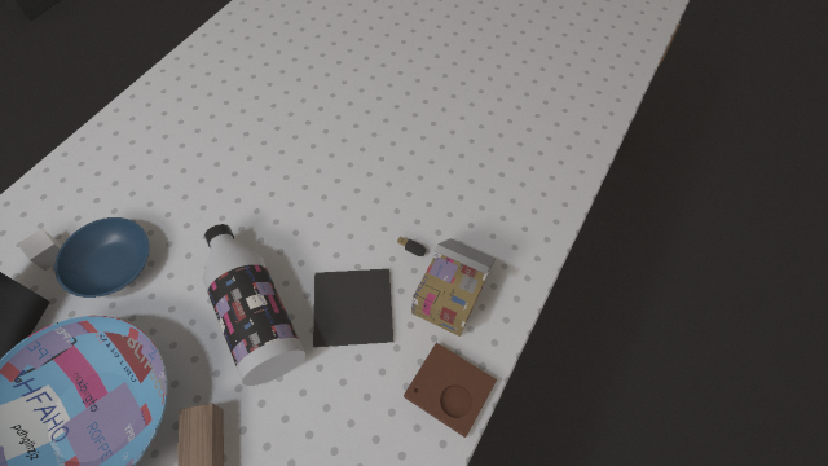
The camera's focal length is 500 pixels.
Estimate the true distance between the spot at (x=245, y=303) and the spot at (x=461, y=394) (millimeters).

243

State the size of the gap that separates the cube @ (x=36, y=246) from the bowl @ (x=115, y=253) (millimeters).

8

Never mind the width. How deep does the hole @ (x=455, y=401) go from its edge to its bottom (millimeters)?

7

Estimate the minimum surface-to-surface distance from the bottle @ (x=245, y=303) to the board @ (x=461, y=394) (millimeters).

110

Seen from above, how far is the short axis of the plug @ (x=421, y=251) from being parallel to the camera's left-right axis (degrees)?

64

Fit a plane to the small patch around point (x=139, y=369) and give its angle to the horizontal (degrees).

36

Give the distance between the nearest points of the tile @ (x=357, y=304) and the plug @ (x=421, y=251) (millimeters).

32

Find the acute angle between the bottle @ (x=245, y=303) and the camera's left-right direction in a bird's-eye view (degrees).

61

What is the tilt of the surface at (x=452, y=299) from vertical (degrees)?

90

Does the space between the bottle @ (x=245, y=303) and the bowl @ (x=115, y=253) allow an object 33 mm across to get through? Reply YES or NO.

YES

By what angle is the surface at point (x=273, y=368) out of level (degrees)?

90

